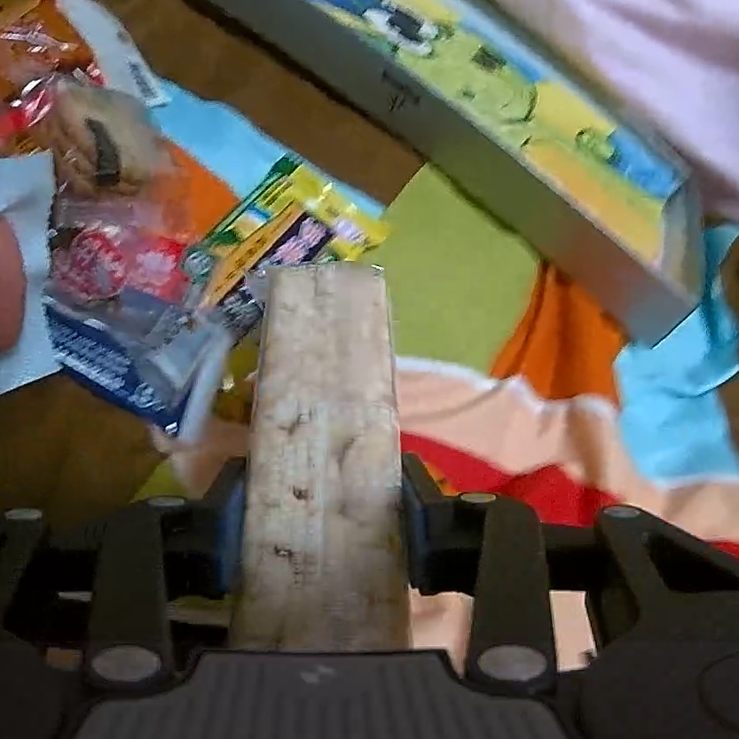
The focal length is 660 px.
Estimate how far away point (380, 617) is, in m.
0.108
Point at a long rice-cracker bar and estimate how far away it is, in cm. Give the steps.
Location: (319, 434)
Endpoints: (247, 458), (400, 458)
Apparent size = 400 - 247 = 153 px
Physical size ≈ 3.2 cm
Depth = focal length * physical size / apparent size = 660 * 3.2 / 153 = 13.8 cm
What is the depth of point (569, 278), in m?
0.312
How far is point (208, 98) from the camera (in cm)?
30.9
